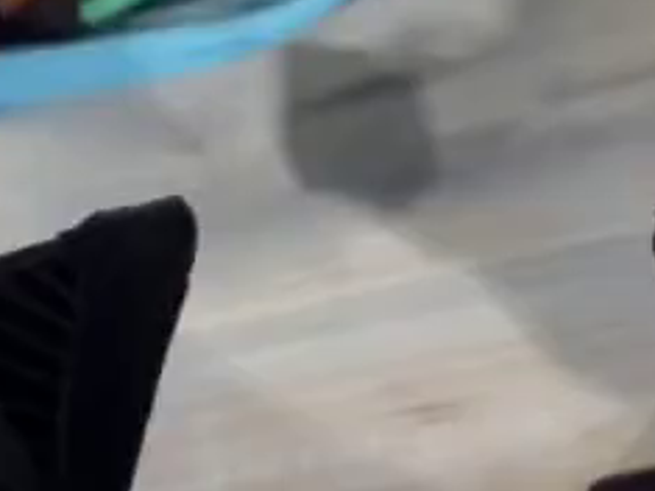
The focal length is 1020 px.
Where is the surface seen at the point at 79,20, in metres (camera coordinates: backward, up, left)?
(-0.342, 0.075, 0.082)

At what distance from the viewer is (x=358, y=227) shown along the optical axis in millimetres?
396

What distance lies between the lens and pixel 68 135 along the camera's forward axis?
39.9 centimetres

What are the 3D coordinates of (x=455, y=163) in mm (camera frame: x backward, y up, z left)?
(-383, 31, -49)

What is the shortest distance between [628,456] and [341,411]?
0.117 meters

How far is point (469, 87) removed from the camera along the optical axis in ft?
1.225

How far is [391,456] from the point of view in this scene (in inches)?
16.67

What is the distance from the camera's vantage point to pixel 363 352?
41.2cm

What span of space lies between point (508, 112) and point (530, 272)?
63 millimetres

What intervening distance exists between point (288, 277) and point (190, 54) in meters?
0.132

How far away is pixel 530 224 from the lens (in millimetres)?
387

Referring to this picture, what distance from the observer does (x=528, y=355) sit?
1.322 ft

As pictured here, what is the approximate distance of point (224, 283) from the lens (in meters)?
0.410

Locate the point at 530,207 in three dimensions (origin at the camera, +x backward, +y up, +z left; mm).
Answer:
(-385, 14, -78)

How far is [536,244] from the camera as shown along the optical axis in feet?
1.275
